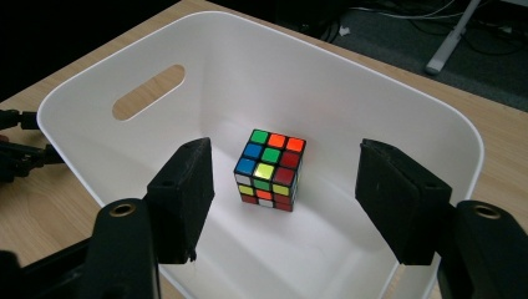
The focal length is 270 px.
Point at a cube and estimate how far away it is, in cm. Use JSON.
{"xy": [267, 171], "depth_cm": 24.7}
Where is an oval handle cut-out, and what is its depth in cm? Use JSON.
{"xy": [131, 104], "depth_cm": 39.9}
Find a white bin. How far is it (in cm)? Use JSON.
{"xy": [268, 84], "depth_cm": 27.6}
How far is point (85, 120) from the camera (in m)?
0.222
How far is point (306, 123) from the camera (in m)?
0.274
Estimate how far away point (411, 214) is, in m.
0.071
